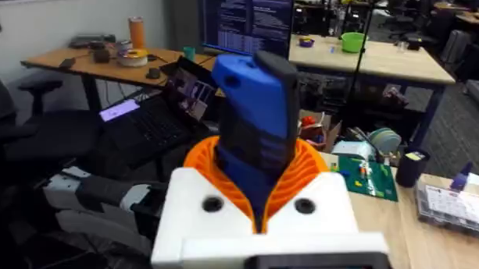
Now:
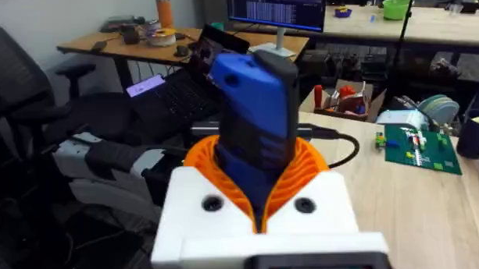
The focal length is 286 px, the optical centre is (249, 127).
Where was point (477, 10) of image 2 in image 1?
[420, 48]
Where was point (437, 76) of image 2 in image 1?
[388, 104]
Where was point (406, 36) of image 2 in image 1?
[361, 69]
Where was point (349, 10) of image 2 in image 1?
[312, 40]
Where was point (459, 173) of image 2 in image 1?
[396, 200]
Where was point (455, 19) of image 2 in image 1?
[402, 55]
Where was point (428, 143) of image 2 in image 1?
[373, 173]
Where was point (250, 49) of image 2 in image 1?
hidden
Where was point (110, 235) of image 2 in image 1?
[71, 258]
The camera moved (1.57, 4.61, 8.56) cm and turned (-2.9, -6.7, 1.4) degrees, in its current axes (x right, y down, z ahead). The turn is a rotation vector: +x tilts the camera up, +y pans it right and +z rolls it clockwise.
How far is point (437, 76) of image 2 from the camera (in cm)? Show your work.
Match in image 1: (388, 104)
Lens distortion: small
Without the rotation = (388, 104) rotated by (2.9, 6.7, -1.4) degrees = (432, 83)
Shift in y = 83 − 76 = 7 px, too small to triangulate
Depth ≈ 205.2 cm
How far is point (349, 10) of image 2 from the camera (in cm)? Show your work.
Match in image 1: (312, 40)
Lens distortion: small
Without the rotation = (312, 40) rotated by (2.9, 6.7, -1.4) degrees = (347, 19)
Shift in y = 19 − 10 = 9 px, too small to triangulate
Depth ≈ 237.7 cm
